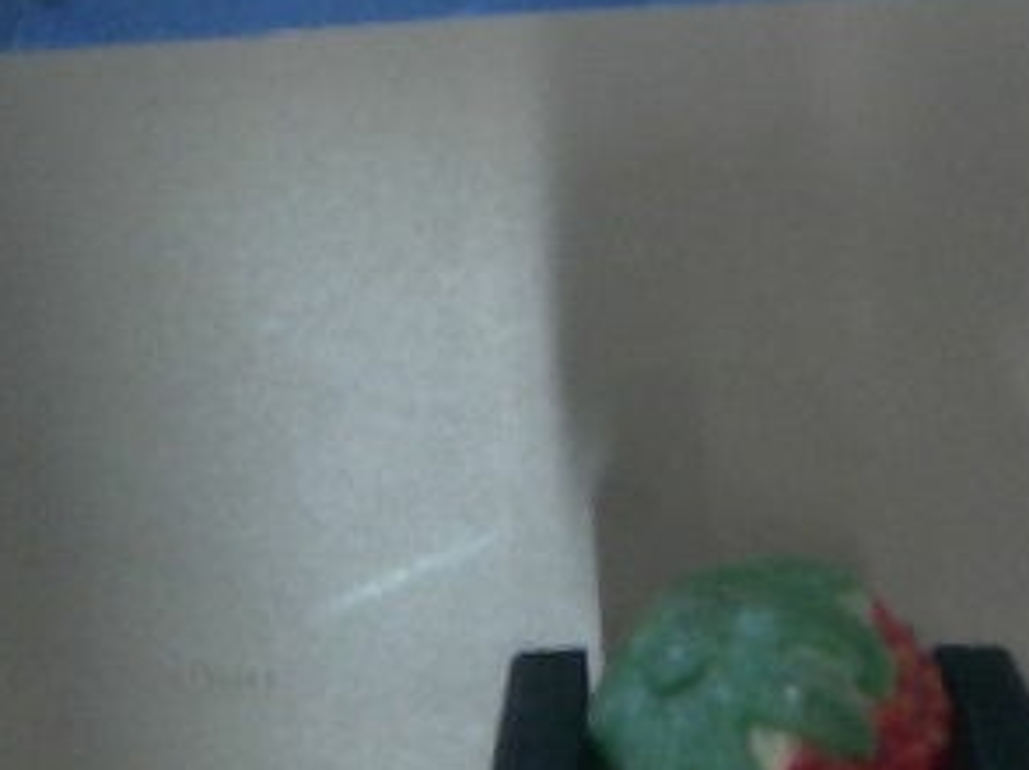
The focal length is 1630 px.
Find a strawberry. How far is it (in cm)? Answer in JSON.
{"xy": [768, 719], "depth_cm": 13.1}
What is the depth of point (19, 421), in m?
0.166
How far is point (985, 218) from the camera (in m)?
0.151
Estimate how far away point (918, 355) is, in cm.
15.4
